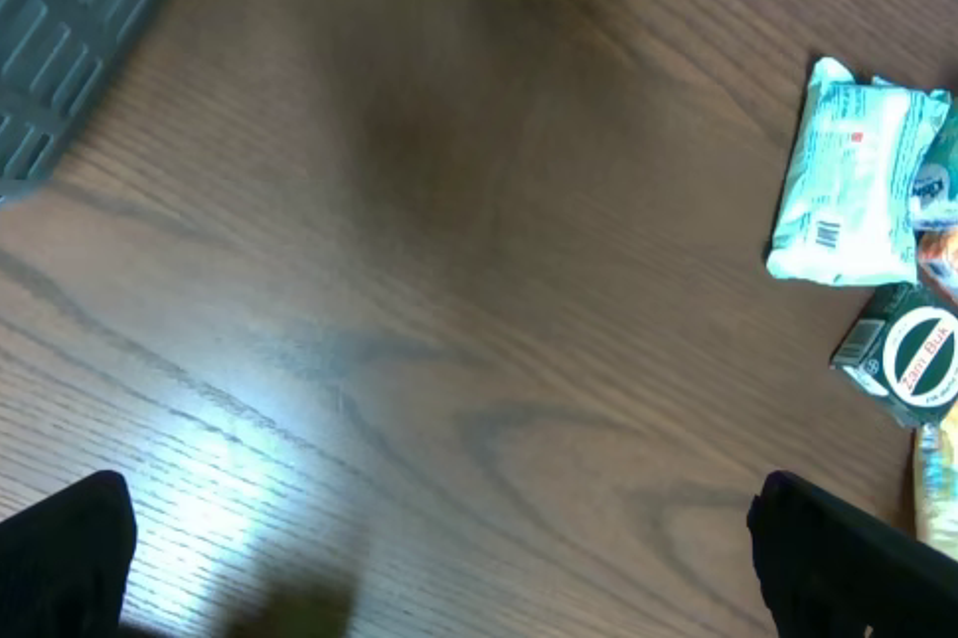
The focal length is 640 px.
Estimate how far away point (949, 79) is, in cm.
38.3
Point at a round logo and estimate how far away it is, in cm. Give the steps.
Pixel: (927, 360)
Opposite edges: (927, 307), (927, 407)
Apparent size = 407 − 307 = 100 px
Actual size ≈ 5.7 cm
Distance from the camera = focal length × actual size / apparent size = 640 × 5.7 / 100 = 36.5 cm
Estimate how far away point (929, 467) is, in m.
0.38
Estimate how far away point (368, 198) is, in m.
0.33
